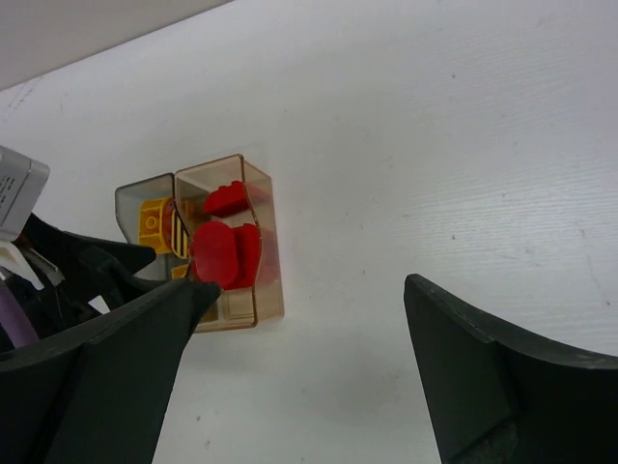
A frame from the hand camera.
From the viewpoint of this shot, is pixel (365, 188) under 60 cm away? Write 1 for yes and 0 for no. 1
